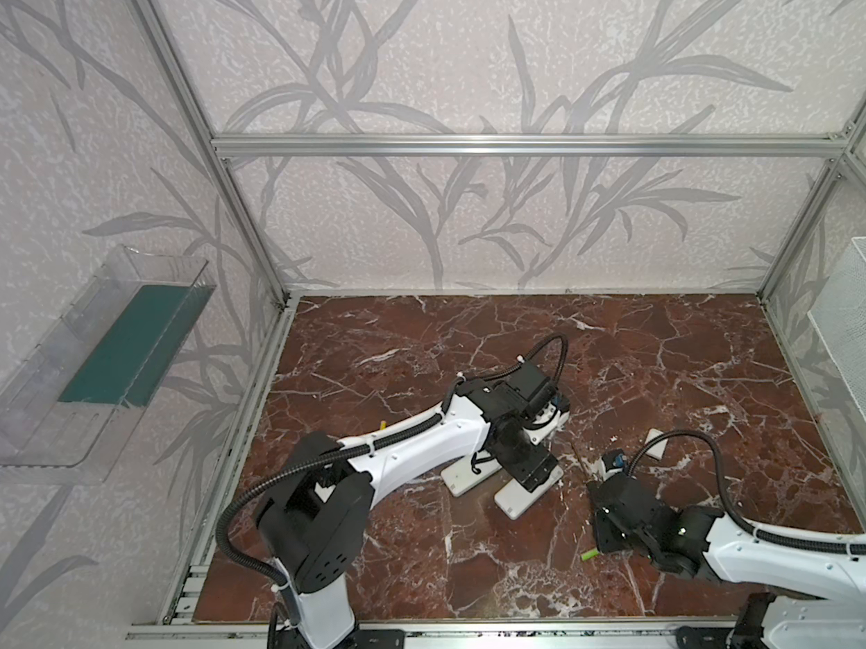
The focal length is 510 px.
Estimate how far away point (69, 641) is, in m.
0.682
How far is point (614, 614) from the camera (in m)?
0.799
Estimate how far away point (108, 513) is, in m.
0.752
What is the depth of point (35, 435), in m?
0.630
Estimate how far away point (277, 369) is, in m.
1.111
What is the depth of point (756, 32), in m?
0.847
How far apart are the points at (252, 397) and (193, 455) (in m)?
0.180
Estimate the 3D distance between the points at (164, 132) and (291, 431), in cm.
57.7
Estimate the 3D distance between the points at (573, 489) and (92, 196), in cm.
87.8
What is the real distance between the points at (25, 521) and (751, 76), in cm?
125.9
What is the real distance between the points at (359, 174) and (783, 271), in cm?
98.5
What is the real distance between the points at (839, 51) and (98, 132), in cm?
117.6
